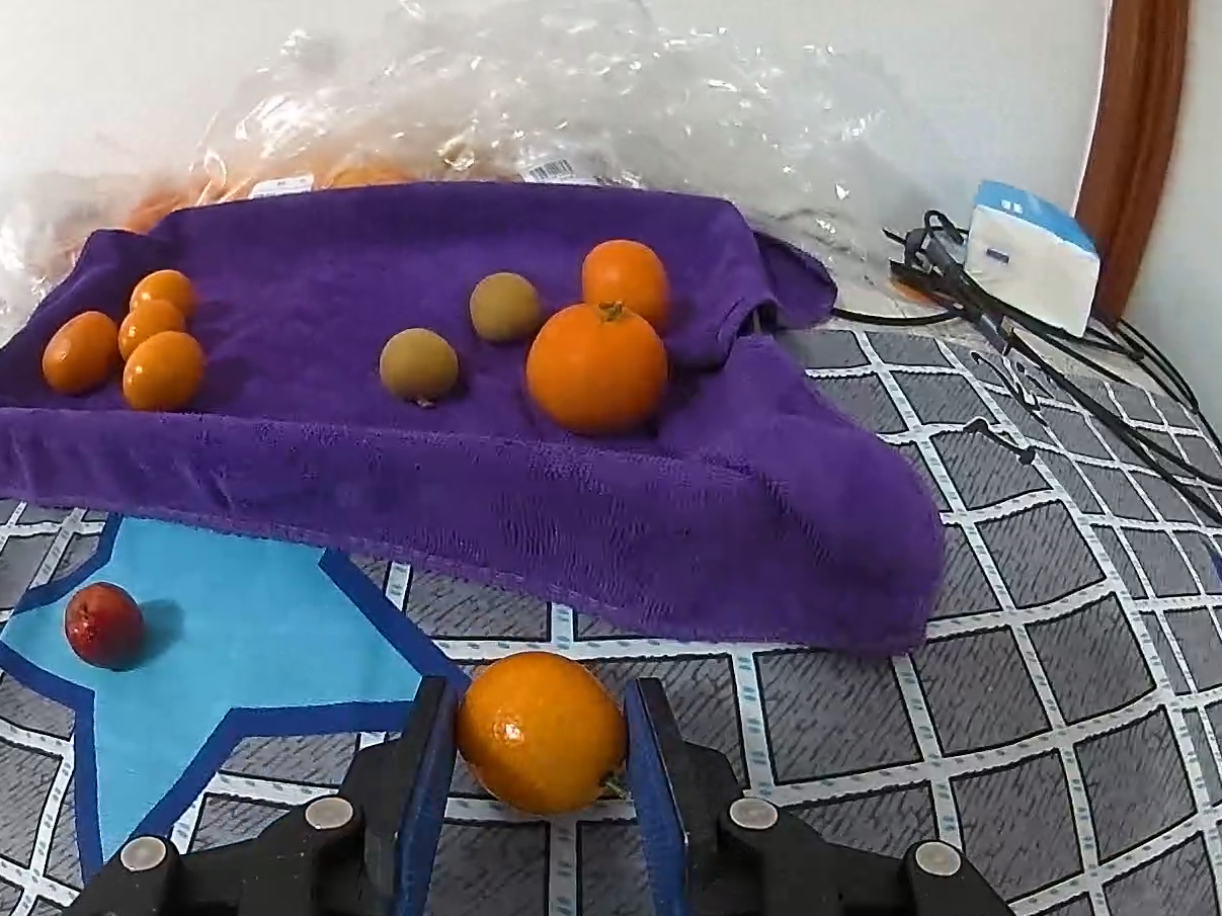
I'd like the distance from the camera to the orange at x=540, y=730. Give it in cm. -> 10.2
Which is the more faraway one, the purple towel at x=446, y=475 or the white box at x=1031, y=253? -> white box
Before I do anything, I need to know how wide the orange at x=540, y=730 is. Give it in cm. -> 3.0
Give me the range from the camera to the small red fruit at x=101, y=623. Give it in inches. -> 5.3
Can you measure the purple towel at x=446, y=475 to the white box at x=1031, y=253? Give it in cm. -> 36.1
